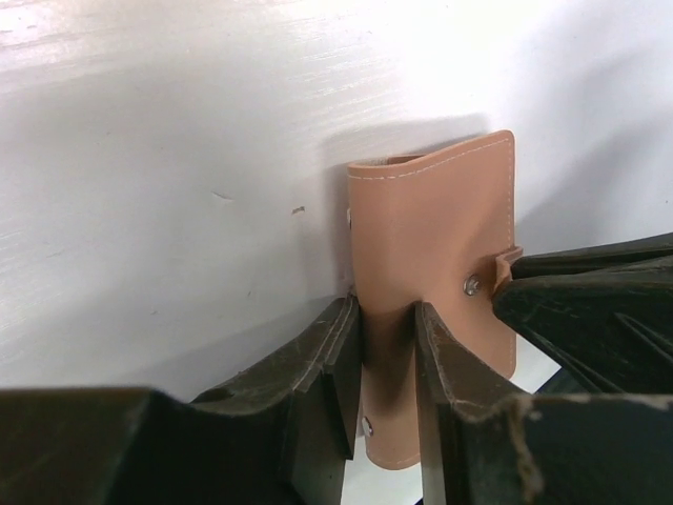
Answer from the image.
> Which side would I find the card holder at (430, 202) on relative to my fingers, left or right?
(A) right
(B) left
A
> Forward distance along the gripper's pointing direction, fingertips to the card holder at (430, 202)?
2.0 cm
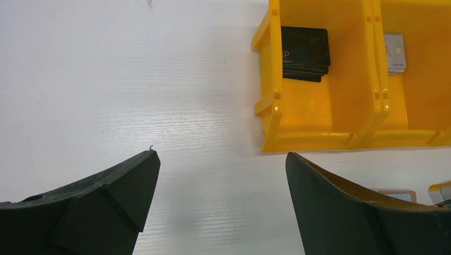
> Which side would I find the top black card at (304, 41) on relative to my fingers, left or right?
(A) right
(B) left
A
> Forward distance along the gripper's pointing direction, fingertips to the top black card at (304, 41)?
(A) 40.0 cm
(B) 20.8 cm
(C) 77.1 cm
B
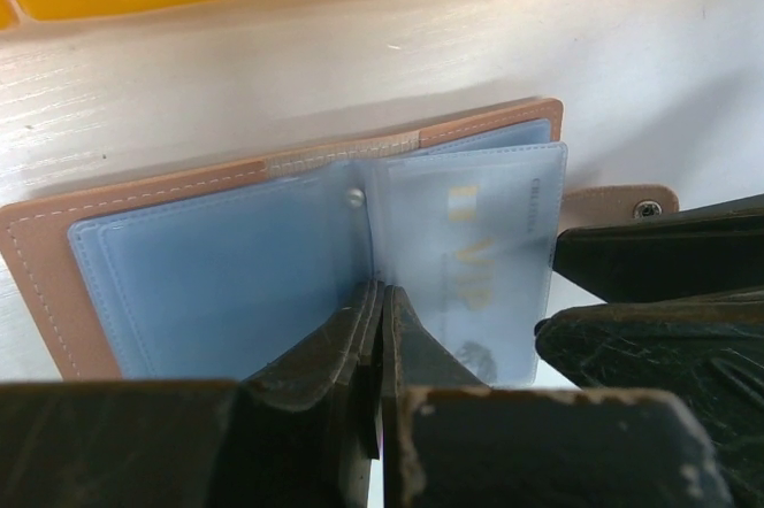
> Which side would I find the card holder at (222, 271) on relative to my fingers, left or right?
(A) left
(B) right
A
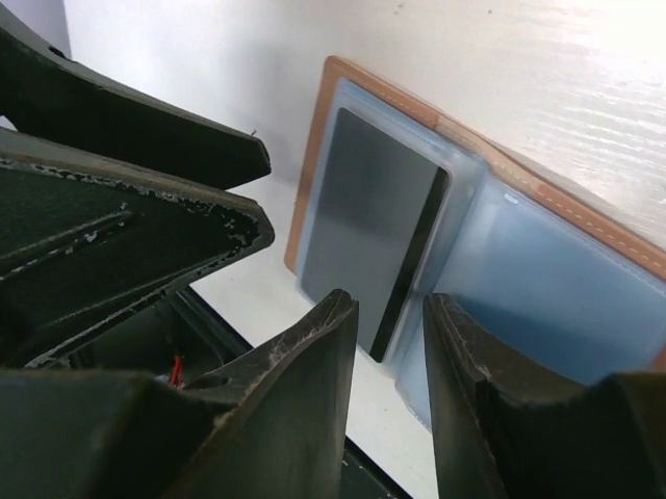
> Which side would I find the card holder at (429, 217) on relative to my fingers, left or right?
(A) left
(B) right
B
